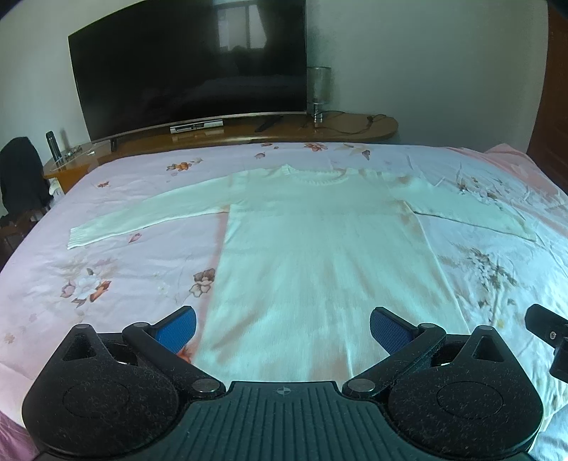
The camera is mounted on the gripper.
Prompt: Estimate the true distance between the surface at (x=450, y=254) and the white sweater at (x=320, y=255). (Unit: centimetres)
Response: 24.7 cm.

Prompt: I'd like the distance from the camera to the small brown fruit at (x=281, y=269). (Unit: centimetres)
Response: No small brown fruit in view.

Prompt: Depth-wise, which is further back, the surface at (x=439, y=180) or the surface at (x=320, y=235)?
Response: The surface at (x=439, y=180).

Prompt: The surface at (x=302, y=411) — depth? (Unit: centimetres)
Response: 5.2 cm.

